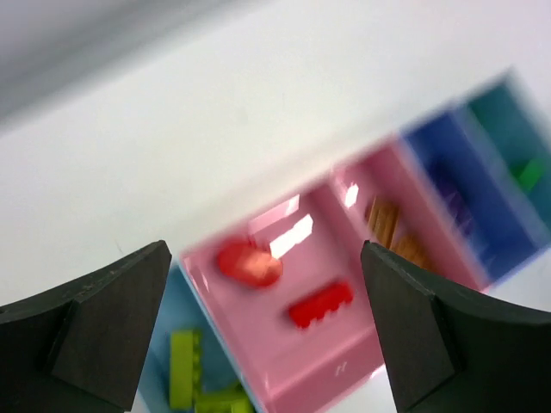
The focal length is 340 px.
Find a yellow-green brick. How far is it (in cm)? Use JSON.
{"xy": [184, 342], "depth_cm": 29.7}
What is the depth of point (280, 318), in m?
0.341
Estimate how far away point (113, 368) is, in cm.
10.0
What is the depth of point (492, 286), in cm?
30.0
